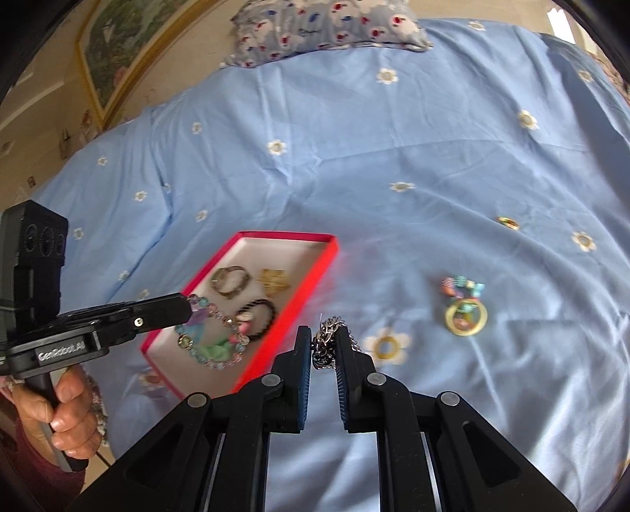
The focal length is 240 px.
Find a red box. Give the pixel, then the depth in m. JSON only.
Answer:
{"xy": [326, 256], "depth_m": 0.325}

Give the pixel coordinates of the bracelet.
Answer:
[212, 347]

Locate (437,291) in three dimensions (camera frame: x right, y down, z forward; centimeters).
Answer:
(12.7, 2.3, 24.0)

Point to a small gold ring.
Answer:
[508,223]

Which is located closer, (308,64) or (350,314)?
(350,314)

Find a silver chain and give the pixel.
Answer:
(326, 342)

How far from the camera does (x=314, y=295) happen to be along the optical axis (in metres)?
0.30

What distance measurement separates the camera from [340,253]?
0.35 metres

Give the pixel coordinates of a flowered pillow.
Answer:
(326, 28)

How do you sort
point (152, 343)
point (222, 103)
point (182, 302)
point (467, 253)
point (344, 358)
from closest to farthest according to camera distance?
point (344, 358)
point (182, 302)
point (467, 253)
point (152, 343)
point (222, 103)

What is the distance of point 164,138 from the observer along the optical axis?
2.230 feet

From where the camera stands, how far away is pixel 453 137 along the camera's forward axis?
15.04 inches

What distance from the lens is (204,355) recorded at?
0.27 metres

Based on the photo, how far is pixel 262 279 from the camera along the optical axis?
0.33 metres

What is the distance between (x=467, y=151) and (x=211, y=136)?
26.78 inches

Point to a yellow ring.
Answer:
(465, 307)

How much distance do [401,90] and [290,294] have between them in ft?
1.62

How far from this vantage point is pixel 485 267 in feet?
0.75

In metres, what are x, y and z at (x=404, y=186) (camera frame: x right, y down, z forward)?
(0.156, -0.154, 0.408)

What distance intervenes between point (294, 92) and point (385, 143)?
0.902 ft

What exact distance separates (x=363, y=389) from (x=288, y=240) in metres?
0.34

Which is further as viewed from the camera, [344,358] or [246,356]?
[246,356]

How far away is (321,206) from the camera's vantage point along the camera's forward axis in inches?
17.64
